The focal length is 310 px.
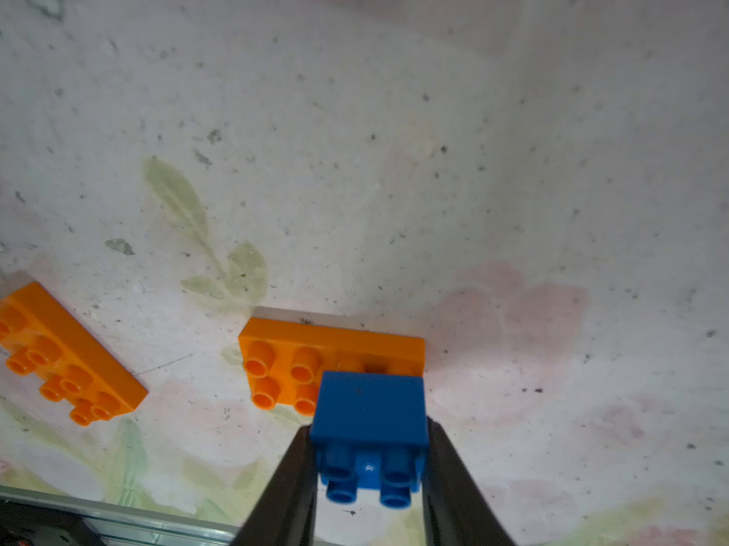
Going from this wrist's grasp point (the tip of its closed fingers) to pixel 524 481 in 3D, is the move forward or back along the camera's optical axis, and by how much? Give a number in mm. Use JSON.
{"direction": "forward", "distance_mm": 42}

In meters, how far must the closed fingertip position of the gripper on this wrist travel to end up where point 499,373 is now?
0.051

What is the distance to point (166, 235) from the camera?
10.1 cm

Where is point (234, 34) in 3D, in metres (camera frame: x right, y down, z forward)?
(-0.030, -0.051, 0.070)

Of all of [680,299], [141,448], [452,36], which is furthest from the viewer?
[141,448]

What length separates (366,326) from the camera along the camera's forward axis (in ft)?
0.352

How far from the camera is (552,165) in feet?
0.241

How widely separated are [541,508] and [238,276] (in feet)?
0.556

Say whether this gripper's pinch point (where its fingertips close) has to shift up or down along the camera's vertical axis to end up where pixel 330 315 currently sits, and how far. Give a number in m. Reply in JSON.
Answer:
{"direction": "up", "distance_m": 0.035}

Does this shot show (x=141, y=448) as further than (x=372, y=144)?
Yes

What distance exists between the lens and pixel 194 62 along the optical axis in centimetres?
7.4

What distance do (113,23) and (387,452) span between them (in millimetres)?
120

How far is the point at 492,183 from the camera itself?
0.078 m

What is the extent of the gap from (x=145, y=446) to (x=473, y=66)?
22.7 centimetres

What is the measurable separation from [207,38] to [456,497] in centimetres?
11.2

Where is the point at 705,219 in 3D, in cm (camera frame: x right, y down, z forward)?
(8.3, -1.2, 7.4)

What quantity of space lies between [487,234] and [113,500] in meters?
0.301

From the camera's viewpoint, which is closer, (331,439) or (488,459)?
(331,439)

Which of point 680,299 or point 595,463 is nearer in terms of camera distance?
point 680,299

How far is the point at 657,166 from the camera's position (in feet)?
0.231

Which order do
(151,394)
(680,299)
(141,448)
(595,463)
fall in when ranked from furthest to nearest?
(141,448) > (151,394) > (595,463) > (680,299)

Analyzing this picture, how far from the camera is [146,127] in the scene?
0.084 m

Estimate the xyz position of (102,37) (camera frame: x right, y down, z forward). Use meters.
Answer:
(-0.064, -0.054, 0.074)

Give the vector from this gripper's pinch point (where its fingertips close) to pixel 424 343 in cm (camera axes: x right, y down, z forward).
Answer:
(2.0, -2.6, 1.0)

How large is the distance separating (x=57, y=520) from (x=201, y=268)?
0.295 m

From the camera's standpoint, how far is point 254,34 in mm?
69

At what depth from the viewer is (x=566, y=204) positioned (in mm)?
78
